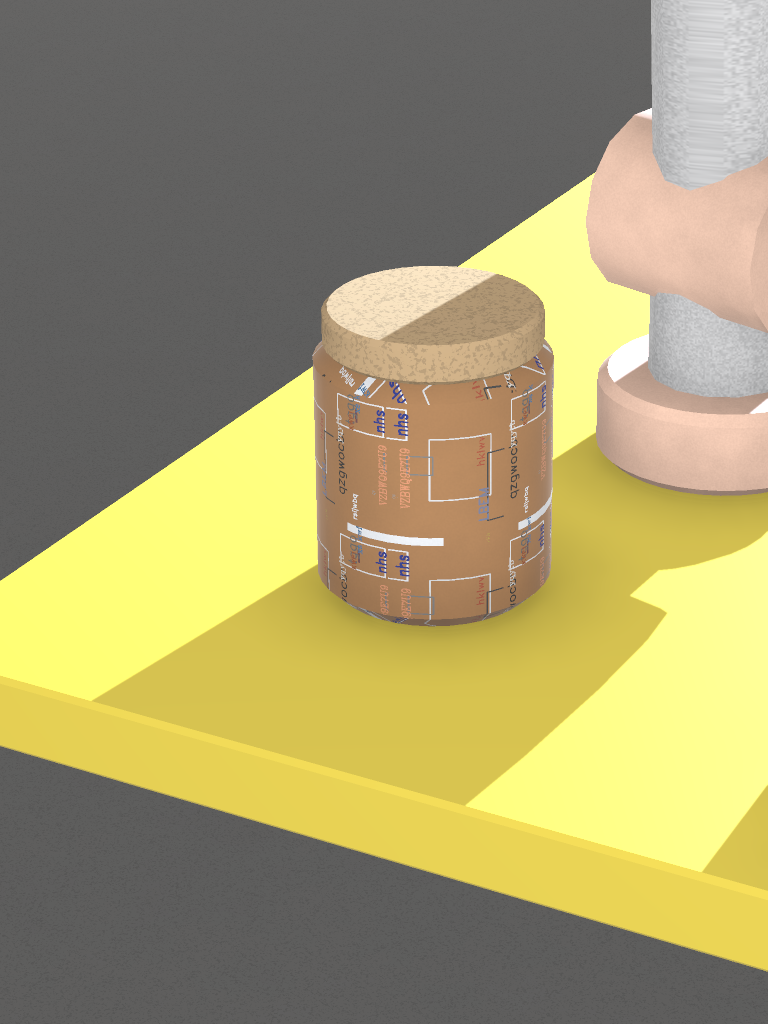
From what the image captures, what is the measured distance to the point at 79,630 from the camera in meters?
1.05

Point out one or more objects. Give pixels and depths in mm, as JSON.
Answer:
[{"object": "jar", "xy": [433, 444], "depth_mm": 1013}]

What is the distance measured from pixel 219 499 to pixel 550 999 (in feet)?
3.58

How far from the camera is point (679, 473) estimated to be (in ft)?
3.75

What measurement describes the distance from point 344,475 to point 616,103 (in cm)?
311.1

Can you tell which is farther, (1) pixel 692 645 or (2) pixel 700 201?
(2) pixel 700 201

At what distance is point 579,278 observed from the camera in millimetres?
1358

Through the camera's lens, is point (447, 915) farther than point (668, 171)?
Yes

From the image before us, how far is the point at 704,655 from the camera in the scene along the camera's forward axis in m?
1.03

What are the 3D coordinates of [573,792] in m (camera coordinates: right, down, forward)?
(0.062, 0.091, 0.947)

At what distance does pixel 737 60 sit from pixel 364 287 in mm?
167

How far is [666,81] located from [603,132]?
9.481ft

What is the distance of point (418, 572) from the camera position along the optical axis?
1.03 metres

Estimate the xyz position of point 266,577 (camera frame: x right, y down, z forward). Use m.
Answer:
(-0.044, 0.025, 1.087)

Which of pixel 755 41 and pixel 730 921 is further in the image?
pixel 755 41

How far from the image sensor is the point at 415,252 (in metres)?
3.56

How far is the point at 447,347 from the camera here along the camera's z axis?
1002mm

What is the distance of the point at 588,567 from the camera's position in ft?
3.58
